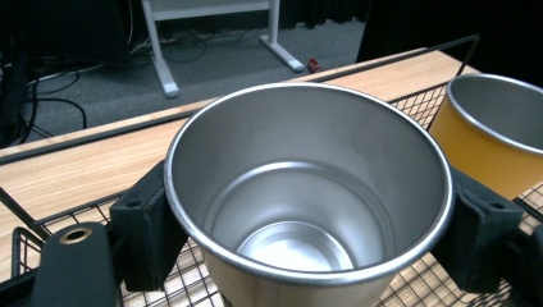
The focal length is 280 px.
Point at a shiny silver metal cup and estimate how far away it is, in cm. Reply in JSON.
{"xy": [307, 205], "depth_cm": 12.3}
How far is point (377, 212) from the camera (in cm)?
10.0
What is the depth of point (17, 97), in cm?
119.5
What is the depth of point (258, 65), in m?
1.670
